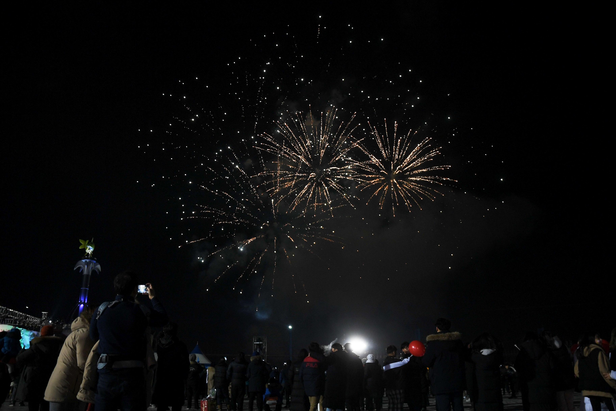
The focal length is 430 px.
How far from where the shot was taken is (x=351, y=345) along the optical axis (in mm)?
11227

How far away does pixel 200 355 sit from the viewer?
26.9 metres

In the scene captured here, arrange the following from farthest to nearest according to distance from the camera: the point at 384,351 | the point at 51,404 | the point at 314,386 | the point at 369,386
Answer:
1. the point at 384,351
2. the point at 369,386
3. the point at 314,386
4. the point at 51,404

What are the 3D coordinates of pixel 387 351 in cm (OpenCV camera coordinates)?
(173, 319, 941)

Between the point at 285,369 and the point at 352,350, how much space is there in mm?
4345

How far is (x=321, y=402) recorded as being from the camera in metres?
9.61

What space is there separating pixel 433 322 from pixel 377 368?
3753 centimetres

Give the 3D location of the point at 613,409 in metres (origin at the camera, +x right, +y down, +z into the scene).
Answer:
(5.17, 3.45, 7.31)

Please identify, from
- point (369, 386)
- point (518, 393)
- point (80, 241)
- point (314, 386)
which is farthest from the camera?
point (80, 241)

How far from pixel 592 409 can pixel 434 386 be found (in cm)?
298

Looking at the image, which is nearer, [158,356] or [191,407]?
[158,356]

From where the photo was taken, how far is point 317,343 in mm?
8203

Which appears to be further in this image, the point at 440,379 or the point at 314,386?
the point at 314,386

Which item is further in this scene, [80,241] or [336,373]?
[80,241]

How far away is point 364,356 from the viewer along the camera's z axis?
99.6 ft

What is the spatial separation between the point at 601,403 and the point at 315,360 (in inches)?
195

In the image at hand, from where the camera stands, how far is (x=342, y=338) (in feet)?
168

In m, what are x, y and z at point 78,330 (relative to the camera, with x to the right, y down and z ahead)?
(-2.62, 1.43, 4.94)

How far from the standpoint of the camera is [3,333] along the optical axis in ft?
25.4

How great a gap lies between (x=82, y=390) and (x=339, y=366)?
17.5 feet

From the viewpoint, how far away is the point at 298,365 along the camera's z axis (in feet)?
34.2

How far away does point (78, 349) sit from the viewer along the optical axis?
469 centimetres

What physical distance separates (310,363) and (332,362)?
1.37 feet
